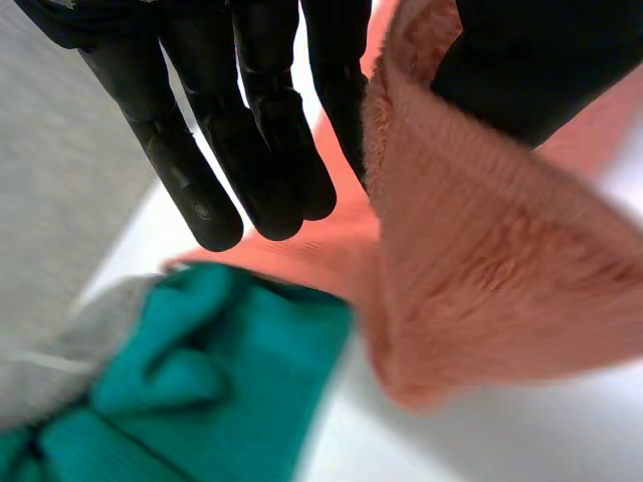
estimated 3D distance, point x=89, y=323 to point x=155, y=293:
7.5 centimeters.
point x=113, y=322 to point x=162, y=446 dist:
10.5 centimeters.
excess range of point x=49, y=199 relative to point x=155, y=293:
33.1 centimeters.
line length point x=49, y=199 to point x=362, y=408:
61.1 centimeters.
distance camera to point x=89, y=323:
31.7 centimeters.
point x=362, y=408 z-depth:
26.6 centimeters.
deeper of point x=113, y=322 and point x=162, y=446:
Point x=113, y=322.
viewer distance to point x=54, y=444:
25.3 centimeters.
